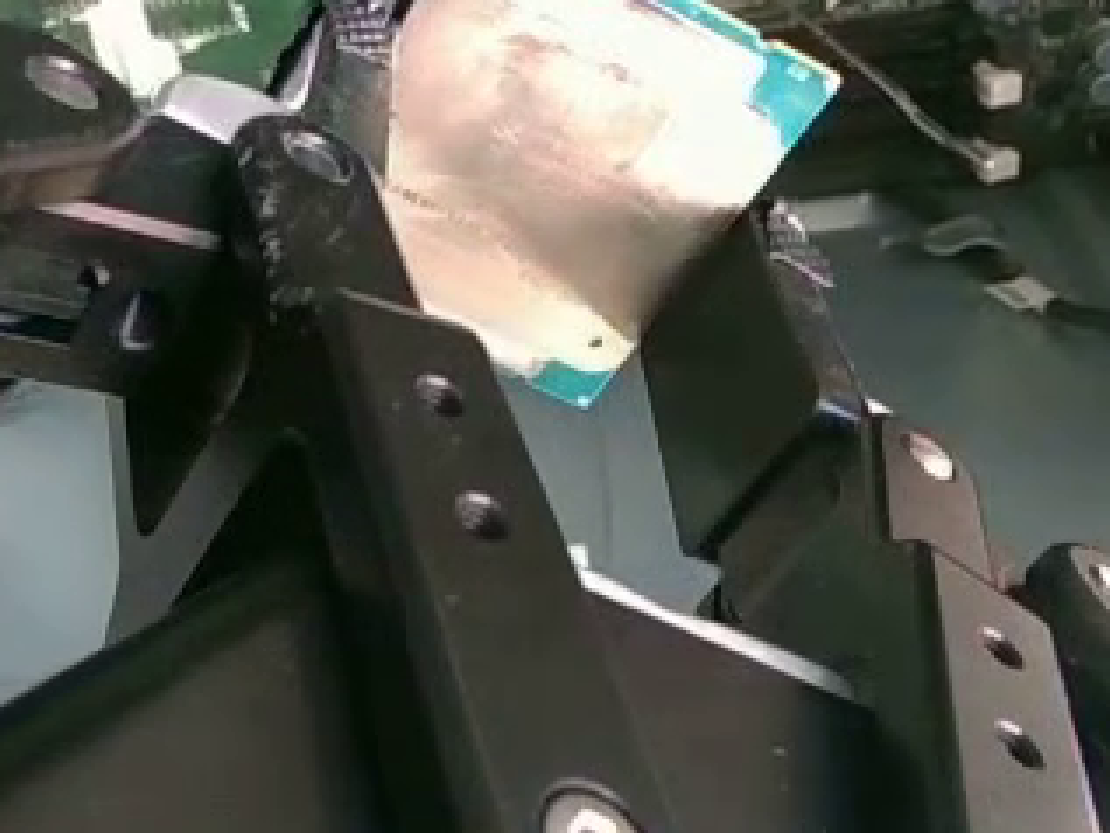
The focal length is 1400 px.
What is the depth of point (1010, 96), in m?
0.30
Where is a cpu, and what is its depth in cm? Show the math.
Position in the image: (579, 120)
Edges: (390, 69), (704, 239)
Size in the image = √((704 − 390)² + (239 − 69)²) = 357 px
Actual size ≈ 3.7 cm
Distance = focal length × actual size / size in the image = 1400 × 3.7 / 357 = 14.5 cm
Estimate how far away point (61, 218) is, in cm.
10.2
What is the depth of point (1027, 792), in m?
0.08
